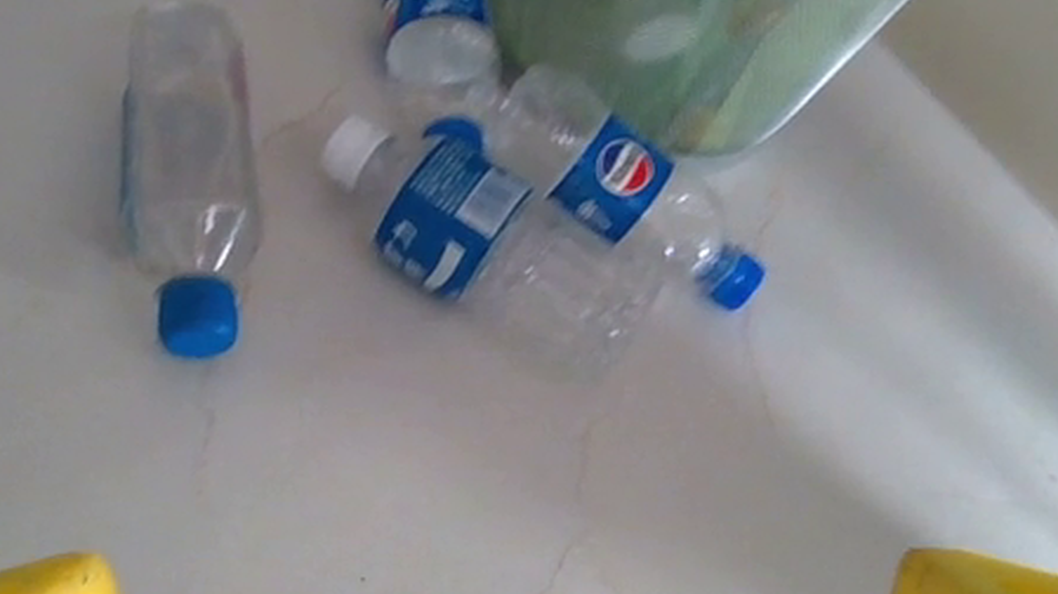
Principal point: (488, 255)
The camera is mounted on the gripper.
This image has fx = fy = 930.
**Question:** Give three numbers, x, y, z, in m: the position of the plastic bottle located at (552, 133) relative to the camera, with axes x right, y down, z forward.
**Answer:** (0.031, -0.059, 0.451)

